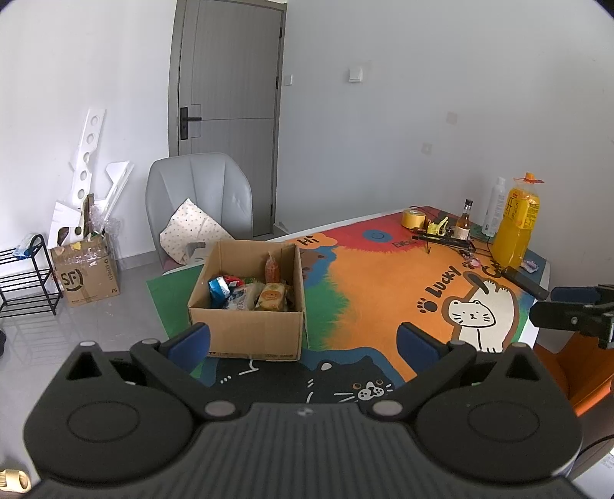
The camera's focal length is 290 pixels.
A straight line from the upright orange bottle-shaped pack at pixel x=272, y=269 to the small brown bottle at pixel x=464, y=223 would be 68.6 cm long.
The scene depth at the grey chair at pixel x=200, y=204 is 119.7 cm.
For the small brown bottle at pixel x=464, y=223 versus the colourful cat mat at pixel x=384, y=292, closer to the camera is the colourful cat mat.
Straight-line distance, the SF carton at pixel x=86, y=275 to the grey chair at pixel x=200, y=204: 97.3 cm.
